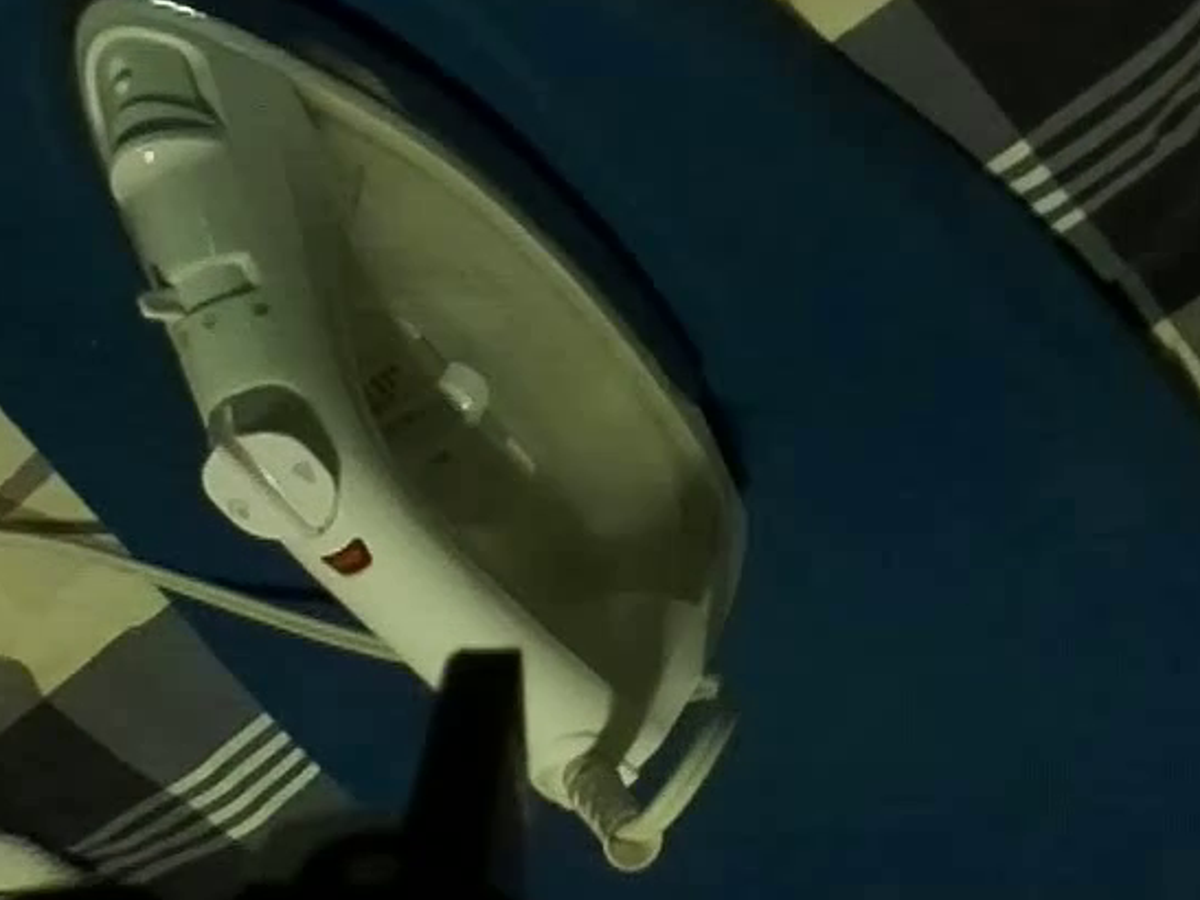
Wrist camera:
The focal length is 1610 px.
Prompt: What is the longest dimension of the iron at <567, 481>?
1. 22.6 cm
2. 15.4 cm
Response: 1

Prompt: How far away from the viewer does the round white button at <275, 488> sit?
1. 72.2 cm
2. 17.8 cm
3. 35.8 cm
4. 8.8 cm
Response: 3

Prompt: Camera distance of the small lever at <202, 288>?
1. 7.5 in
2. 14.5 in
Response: 2

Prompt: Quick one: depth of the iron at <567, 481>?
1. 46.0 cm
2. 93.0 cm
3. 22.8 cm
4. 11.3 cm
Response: 1

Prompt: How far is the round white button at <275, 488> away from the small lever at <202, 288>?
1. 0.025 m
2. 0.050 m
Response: 2

